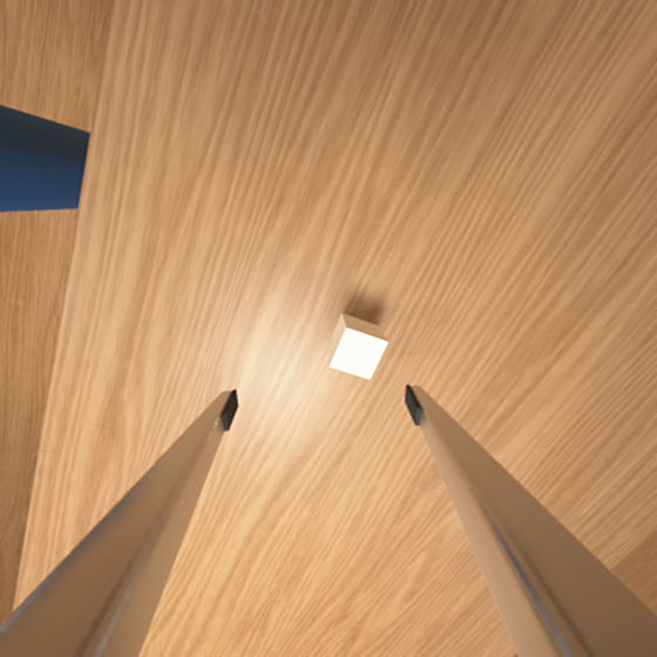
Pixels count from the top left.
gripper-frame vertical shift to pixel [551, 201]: 7 centimeters up
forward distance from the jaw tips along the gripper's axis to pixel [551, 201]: 12 centimeters
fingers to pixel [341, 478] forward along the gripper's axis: 12 centimeters
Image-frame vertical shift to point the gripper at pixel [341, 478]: down
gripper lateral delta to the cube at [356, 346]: 2 centimeters to the right
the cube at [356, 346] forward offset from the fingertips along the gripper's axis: 9 centimeters
